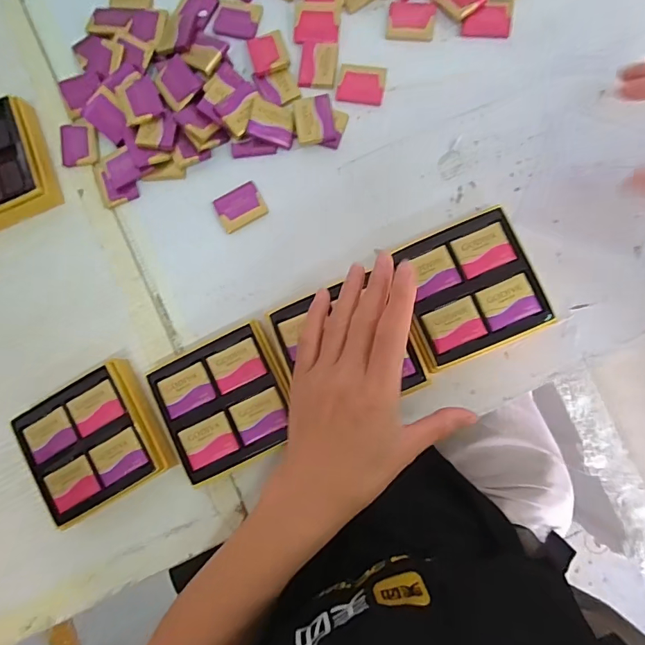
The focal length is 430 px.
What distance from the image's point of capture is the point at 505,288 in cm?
31.6

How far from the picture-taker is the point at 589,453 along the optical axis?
74.5cm

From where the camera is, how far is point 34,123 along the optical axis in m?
0.384

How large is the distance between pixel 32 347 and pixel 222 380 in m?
0.191

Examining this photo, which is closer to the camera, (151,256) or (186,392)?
(186,392)

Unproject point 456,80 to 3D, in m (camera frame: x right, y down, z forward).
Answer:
(0.113, -0.205, 0.367)

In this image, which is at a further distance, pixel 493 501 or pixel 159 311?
pixel 493 501

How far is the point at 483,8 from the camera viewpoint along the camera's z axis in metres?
0.365

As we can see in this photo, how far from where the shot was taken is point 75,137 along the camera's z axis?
1.281 feet

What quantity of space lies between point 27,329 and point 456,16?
1.511 feet

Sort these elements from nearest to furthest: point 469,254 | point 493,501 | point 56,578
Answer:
1. point 469,254
2. point 56,578
3. point 493,501

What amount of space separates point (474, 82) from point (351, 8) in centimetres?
12.7

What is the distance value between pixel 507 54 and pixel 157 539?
0.493 metres

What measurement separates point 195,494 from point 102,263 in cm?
21.3

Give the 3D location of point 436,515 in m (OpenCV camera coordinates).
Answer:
(0.114, 0.193, 0.432)

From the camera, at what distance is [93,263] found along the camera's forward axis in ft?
1.254

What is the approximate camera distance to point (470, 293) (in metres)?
0.319

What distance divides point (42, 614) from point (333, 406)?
1.051ft

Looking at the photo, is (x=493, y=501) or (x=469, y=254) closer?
(x=469, y=254)

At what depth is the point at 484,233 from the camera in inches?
12.65

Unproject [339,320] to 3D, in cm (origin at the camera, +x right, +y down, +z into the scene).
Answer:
(1.1, -0.2, 28.1)

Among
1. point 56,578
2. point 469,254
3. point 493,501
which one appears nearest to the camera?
point 469,254

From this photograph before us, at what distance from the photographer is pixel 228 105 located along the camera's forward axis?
0.363 metres
